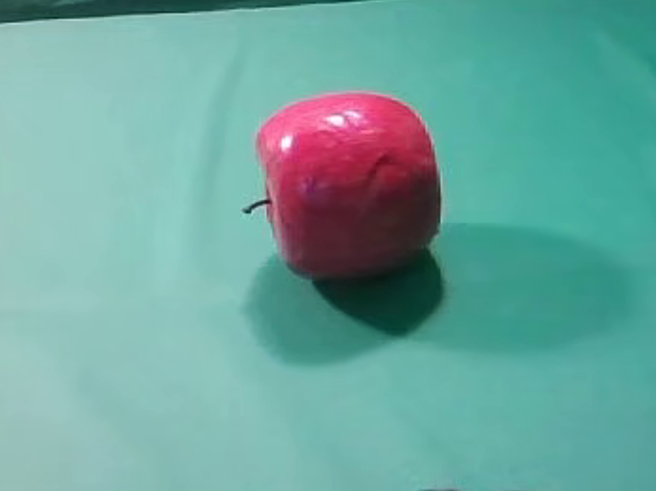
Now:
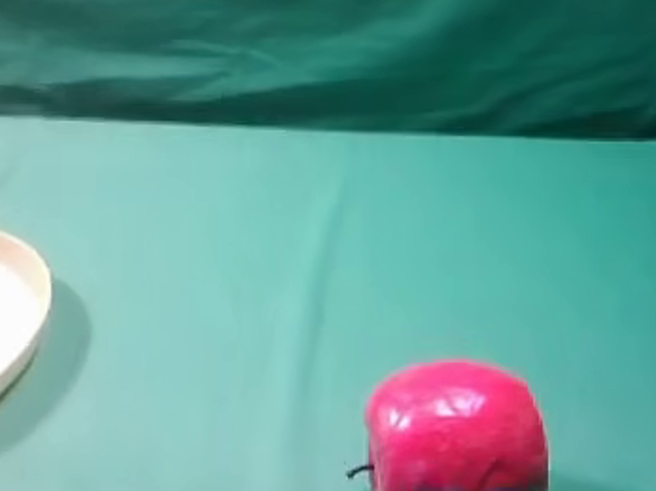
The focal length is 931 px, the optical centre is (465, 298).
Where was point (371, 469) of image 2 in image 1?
[268, 201]
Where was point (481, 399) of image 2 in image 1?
[365, 110]
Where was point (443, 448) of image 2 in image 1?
[329, 145]
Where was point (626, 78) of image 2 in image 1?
out of view
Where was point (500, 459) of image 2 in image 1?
[387, 155]
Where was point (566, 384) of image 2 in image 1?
[463, 160]
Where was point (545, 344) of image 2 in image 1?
[442, 136]
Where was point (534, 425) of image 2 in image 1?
[420, 131]
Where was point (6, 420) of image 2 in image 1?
out of view
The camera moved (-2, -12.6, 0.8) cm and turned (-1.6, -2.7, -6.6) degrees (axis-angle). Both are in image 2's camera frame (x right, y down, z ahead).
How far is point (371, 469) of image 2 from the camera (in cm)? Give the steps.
Match in image 1: (268, 201)
Lens distortion: small
With the camera's turn undone = (268, 201) rotated by (1.6, 2.7, 6.6) degrees = (327, 156)
Shift in y = 156 - 469 = -313 px
Pixels from centre = 156 - 298 = -142 px
Depth = (focal length * move down - pixels from centre * move ahead) / shift = (931 * (-12.6) - (-142) * 0.8) / (-313) = (-11730.6 - (-113.6)) / (-313) = -11617 / (-313) = 37.1 cm
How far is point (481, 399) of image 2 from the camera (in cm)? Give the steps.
Match in image 1: (365, 110)
Lens distortion: small
With the camera's turn undone = (365, 110) rotated by (1.6, 2.7, 6.6) degrees = (432, 76)
Shift in y = 76 - 399 = -323 px
Pixels from centre = 76 - 298 = -222 px
Depth = (focal length * move down - pixels from centre * move ahead) / shift = (931 * (-12.6) - (-222) * 0.8) / (-323) = (-11730.6 - (-177.6)) / (-323) = -11553 / (-323) = 35.8 cm
